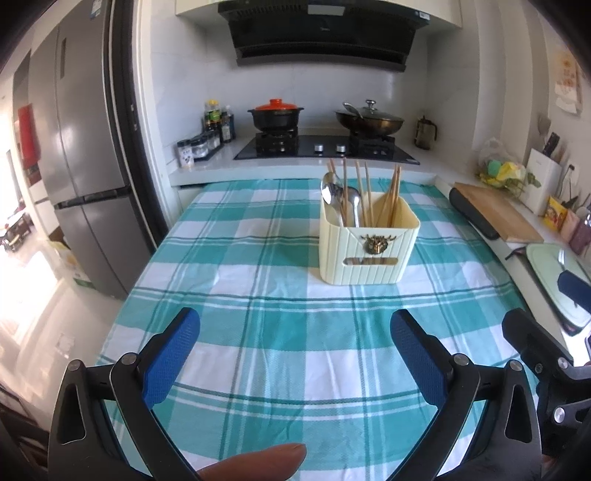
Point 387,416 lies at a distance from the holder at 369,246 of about 252 millimeters.
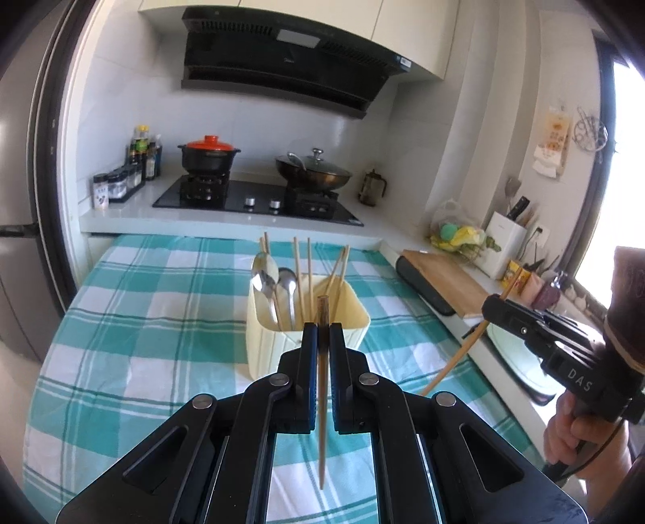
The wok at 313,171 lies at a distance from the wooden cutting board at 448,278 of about 567 millimeters.
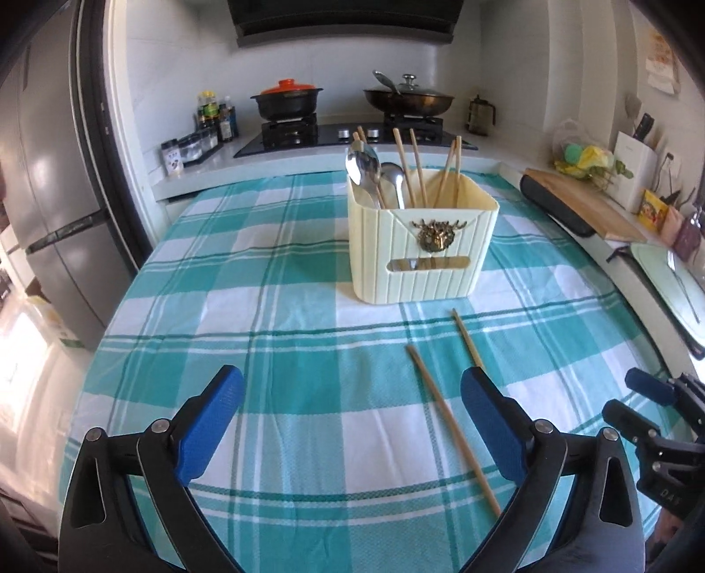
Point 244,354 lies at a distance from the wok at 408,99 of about 825 millimeters.
